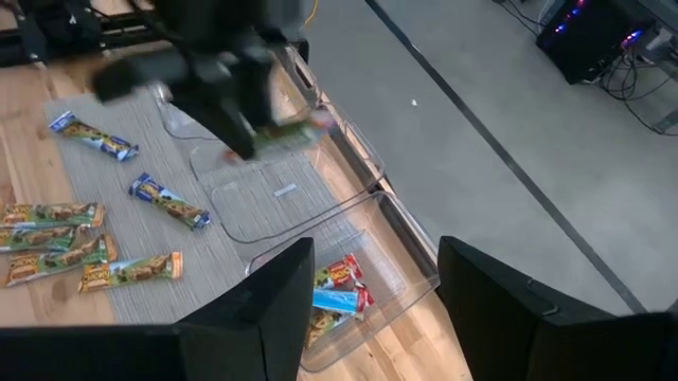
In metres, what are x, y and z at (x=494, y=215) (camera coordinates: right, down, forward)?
(0.777, 0.124, 1.785)

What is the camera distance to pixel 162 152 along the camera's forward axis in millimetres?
591

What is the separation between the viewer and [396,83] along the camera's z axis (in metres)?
2.169

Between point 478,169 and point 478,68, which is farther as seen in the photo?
point 478,68

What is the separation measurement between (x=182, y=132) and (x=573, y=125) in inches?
97.62

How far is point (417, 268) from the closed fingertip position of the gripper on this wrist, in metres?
0.482

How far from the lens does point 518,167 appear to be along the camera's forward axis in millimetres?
1987

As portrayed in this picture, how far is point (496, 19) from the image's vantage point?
2782 mm

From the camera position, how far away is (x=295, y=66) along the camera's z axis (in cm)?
74.1

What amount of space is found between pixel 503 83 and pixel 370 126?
1.114 m

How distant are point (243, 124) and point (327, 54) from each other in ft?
6.837

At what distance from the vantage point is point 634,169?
2150mm

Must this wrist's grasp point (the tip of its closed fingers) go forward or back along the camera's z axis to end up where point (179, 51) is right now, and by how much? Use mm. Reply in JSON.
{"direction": "forward", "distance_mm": 130}

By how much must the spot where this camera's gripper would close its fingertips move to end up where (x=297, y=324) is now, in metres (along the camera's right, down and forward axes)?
(-0.022, 0.014, -0.026)

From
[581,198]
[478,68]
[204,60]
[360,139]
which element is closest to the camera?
[204,60]

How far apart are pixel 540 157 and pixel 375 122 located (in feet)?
3.378

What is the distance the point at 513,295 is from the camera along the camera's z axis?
67 millimetres

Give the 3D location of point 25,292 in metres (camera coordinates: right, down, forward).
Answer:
(-0.420, 0.133, 0.449)

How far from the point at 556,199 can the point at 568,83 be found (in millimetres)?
1136

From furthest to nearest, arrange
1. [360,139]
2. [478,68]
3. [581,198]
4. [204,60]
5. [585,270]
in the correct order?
[478,68], [581,198], [585,270], [360,139], [204,60]

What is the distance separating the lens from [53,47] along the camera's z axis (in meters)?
0.626

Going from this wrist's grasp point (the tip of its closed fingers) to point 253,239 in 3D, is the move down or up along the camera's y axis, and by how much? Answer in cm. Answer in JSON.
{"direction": "down", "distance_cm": 5.7}

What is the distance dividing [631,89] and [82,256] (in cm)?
345.1

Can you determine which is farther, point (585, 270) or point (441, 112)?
point (441, 112)

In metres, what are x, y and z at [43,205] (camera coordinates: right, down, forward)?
(-0.445, 0.021, 0.503)

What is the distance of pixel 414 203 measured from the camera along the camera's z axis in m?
1.738

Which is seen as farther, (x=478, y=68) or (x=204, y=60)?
(x=478, y=68)
